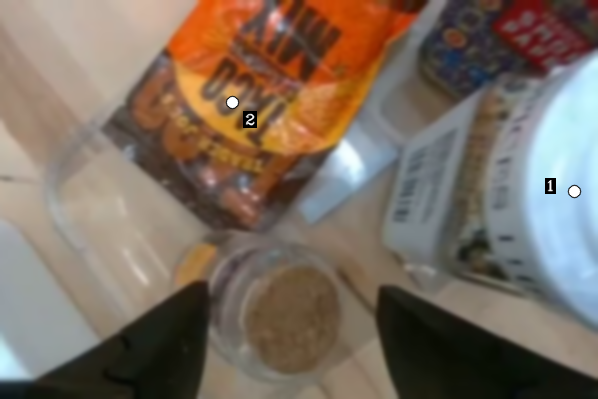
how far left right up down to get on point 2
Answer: Left by 0.020 meters and up by 0.046 meters.
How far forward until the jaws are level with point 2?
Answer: 0.072 meters.
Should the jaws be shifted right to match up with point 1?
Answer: Yep.
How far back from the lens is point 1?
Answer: 0.053 meters.
